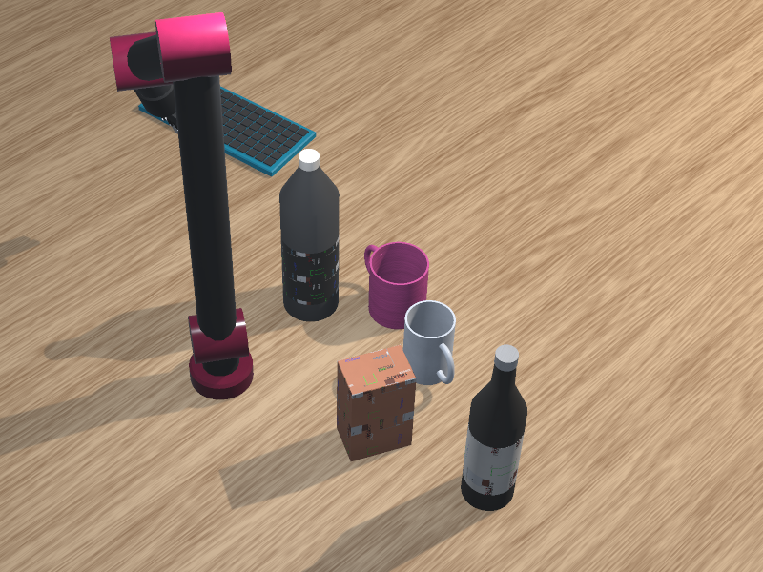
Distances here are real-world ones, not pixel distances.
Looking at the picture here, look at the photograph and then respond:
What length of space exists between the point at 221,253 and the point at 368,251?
376 millimetres

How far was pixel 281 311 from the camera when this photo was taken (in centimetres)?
221.1

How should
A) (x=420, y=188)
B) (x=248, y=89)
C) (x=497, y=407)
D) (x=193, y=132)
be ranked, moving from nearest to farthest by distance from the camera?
(x=193, y=132) → (x=497, y=407) → (x=420, y=188) → (x=248, y=89)

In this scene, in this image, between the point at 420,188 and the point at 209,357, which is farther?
the point at 420,188

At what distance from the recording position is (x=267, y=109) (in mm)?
2518

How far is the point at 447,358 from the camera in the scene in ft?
6.695

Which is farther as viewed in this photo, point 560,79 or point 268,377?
point 560,79

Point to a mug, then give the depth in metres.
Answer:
(427, 350), 2.057 metres

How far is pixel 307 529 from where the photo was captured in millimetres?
1940

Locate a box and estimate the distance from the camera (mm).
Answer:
(375,402), 1935 mm

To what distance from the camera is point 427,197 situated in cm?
239.4

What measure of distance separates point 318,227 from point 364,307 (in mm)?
223

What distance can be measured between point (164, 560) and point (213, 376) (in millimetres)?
298

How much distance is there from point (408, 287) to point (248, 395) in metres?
0.291

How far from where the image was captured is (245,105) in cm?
251.9

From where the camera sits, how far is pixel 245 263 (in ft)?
7.475

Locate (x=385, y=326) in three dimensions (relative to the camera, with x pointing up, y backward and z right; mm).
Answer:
(-64, -2193, 7)

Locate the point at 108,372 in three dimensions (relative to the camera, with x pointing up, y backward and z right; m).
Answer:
(-0.131, -2.118, -0.414)

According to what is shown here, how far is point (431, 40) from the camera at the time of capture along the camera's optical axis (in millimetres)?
2689
